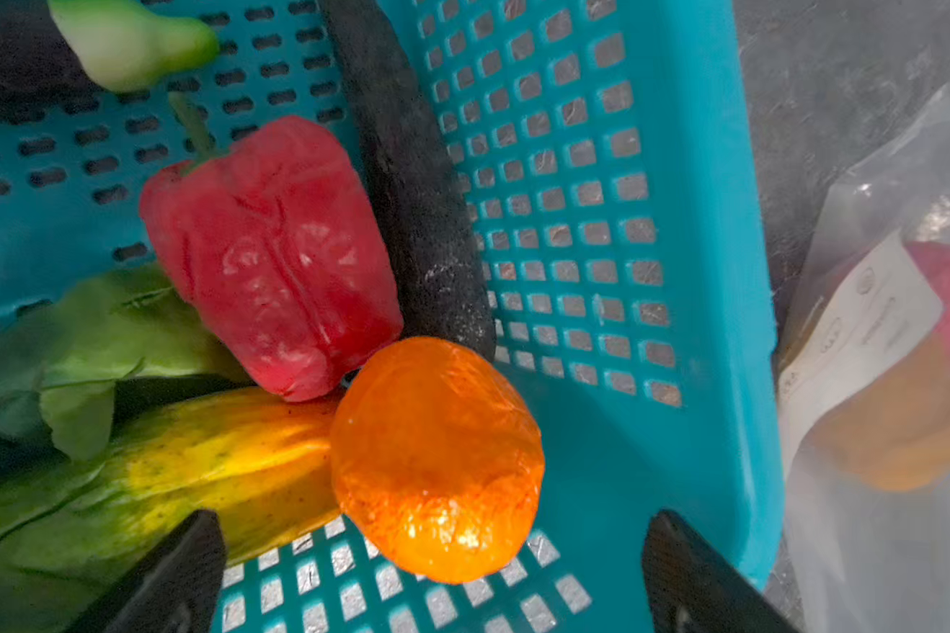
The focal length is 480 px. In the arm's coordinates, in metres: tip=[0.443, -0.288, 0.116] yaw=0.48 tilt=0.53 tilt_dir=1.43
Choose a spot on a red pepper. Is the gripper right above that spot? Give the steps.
Red pepper: pixel (269, 253)
Spot straight below the gripper: (403, 503)
Offset right in the image ≈ -0.028 m
Offset up in the image ≈ 0.053 m
Image right, in the arm's axes = (cos(yaw), sin(yaw)) = (cos(0.48), sin(0.48)) = (0.887, 0.462)
Image up, in the arm's axes = (-sin(yaw), cos(yaw)) = (-0.462, 0.887)
Move = offset right * image right + offset up * image up = -0.028 * (0.887, 0.462) + 0.053 * (-0.462, 0.887) = (-0.049, 0.034) m
Goal = tip + move = (0.443, -0.288) + (-0.049, 0.034) = (0.394, -0.254) m
Length of the move = sqrt((-0.049)^2 + 0.034^2) = 0.060 m
Lined up (within 0.02 m)? 0.060 >= 0.02, so no
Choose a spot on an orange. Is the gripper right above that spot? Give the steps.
Orange: pixel (434, 458)
Spot straight below the gripper: (403, 503)
Offset right in the image ≈ 0.008 m
Offset up in the image ≈ 0.008 m
Image right, in the arm's axes = (cos(yaw), sin(yaw)) = (cos(0.48), sin(0.48)) = (0.887, 0.462)
Image up, in the arm's axes = (-sin(yaw), cos(yaw)) = (-0.462, 0.887)
Move = offset right * image right + offset up * image up = 0.008 * (0.887, 0.462) + 0.008 * (-0.462, 0.887) = (0.003, 0.011) m
Goal = tip + move = (0.443, -0.288) + (0.003, 0.011) = (0.446, -0.277) m
Length of the move = sqrt(0.003^2 + 0.011^2) = 0.011 m
Lined up (within 0.02 m)? 0.011 < 0.02, so yes
